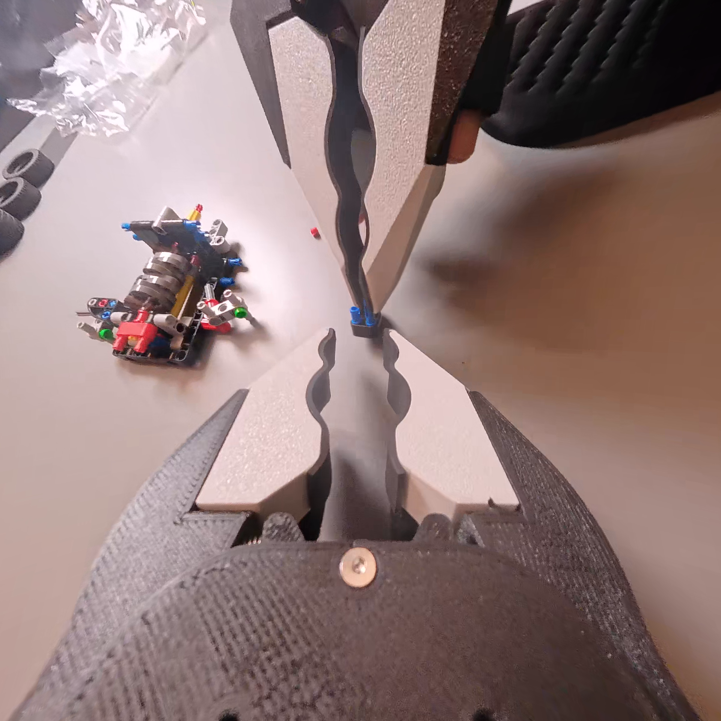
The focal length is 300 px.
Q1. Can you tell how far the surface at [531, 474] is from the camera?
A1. Around 7.0 cm.

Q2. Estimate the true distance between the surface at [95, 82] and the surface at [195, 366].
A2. 38.6 cm

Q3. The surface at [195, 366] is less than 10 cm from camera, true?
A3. no

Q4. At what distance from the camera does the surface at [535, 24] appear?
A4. Close to 21.0 cm.

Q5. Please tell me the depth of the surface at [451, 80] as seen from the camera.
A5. Maybe 8.6 cm.

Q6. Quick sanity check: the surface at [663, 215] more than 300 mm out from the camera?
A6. no

